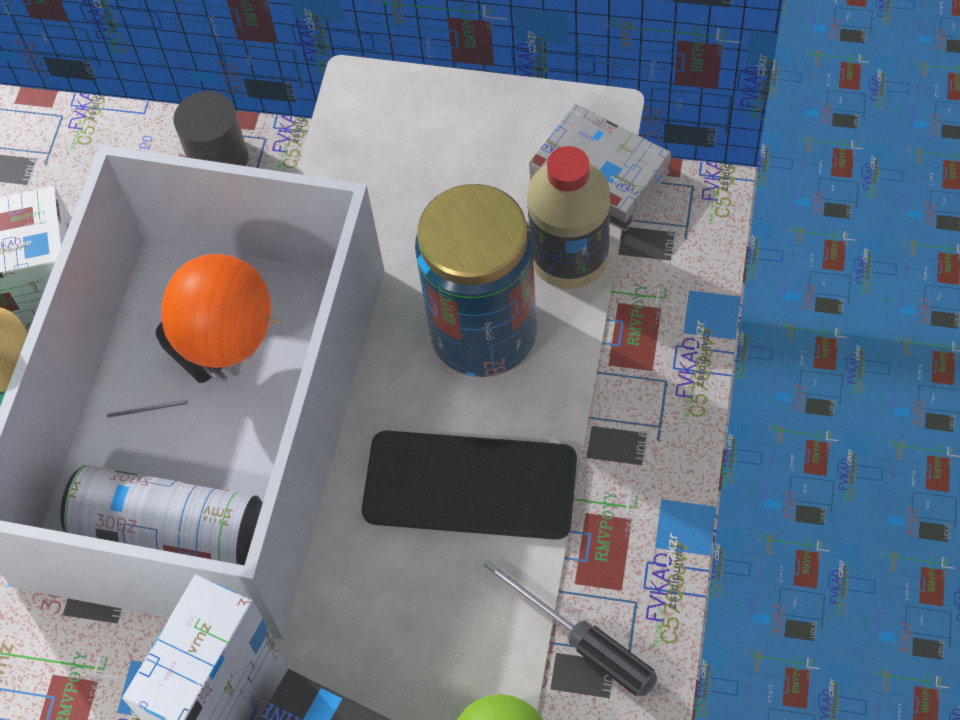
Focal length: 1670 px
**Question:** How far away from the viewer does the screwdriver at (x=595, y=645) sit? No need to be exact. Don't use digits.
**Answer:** one hundred twelve centimetres

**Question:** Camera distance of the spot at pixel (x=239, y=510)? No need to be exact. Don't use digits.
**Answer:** one hundred fourteen centimetres

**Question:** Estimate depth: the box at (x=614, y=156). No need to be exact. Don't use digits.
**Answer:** one hundred twenty-nine centimetres

